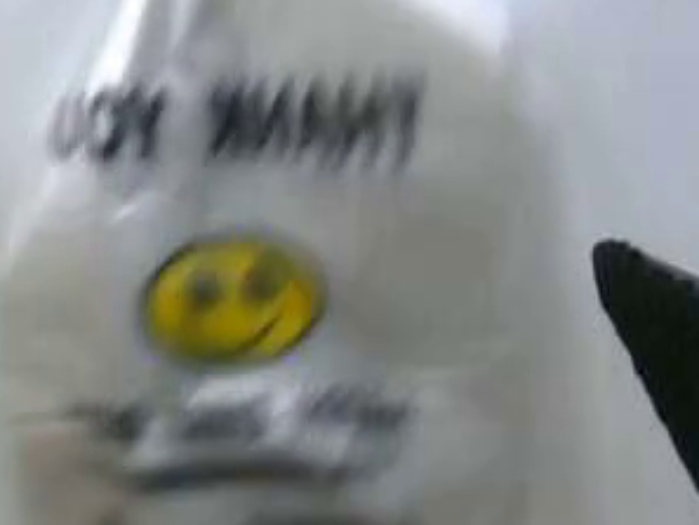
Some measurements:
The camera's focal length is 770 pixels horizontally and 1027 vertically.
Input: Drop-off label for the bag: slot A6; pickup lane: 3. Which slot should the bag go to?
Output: The bag should go to slot A6.
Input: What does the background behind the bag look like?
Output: a plain, pale greyish surface
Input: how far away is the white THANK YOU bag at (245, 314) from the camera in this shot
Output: It's about 47.6 cm away.
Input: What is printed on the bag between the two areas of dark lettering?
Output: a smiley face
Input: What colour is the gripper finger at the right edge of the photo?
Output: The gripper finger is black.
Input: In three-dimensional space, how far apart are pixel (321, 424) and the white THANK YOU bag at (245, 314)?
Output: The distance is about 7.0 cm.
